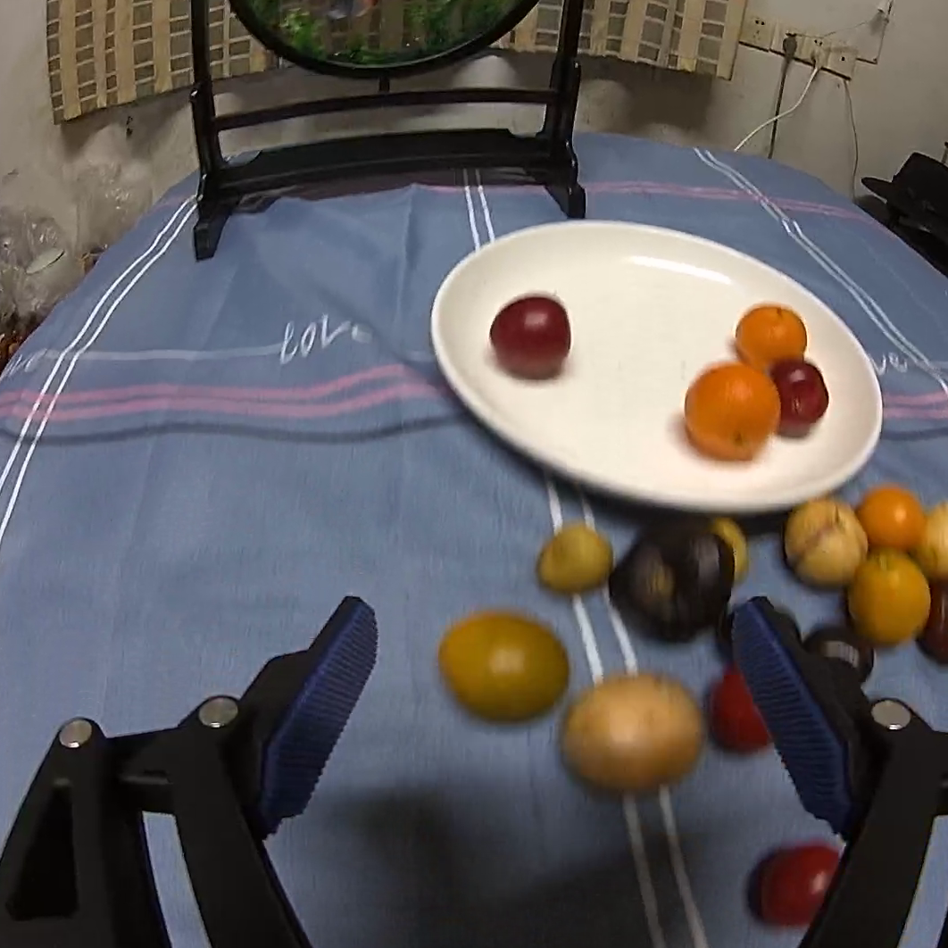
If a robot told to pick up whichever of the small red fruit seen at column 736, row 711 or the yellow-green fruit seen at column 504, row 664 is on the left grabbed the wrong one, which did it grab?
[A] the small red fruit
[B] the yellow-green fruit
[A]

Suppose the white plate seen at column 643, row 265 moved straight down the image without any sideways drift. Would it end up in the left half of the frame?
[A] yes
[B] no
[B]

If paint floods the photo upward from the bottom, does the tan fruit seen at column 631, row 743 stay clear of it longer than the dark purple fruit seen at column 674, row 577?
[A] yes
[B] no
[B]

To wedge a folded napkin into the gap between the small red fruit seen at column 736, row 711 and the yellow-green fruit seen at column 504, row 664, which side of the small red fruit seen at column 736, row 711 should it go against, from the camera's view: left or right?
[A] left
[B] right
[A]

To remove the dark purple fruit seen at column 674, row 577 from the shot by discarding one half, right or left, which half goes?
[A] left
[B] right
[B]

